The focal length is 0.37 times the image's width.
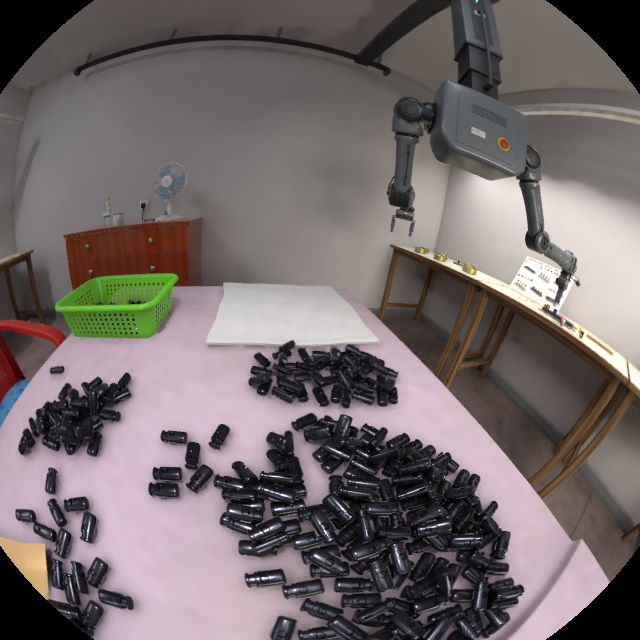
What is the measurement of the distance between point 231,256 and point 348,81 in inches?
73.27

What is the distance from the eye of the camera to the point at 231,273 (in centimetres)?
183.0

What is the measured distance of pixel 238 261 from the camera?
5.913 feet

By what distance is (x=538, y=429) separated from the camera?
1.056 meters

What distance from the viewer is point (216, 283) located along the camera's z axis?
182.9cm

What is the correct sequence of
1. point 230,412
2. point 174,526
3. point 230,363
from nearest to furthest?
1. point 174,526
2. point 230,412
3. point 230,363

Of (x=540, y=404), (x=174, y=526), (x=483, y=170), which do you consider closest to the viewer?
(x=174, y=526)

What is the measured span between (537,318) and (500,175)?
71.5 centimetres

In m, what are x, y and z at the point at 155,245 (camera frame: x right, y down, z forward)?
(-1.020, -0.462, 1.166)

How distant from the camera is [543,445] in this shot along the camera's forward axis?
91.9cm

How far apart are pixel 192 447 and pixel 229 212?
1798 mm

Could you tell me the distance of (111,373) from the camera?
252mm

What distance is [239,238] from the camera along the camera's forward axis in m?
1.719

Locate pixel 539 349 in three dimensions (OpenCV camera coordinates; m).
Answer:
(1.583, 0.213, 1.171)

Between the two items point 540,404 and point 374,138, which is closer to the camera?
point 540,404

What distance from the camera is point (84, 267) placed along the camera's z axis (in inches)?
40.23

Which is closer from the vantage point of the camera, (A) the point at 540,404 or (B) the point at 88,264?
(B) the point at 88,264

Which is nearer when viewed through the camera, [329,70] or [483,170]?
[483,170]

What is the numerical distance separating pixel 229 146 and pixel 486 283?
78.93 inches

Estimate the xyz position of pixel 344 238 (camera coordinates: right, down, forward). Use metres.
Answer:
(0.213, -0.708, 1.960)

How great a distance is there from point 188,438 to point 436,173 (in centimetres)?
265.1

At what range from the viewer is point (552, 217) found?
96.9 centimetres

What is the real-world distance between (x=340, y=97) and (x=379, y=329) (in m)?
2.038
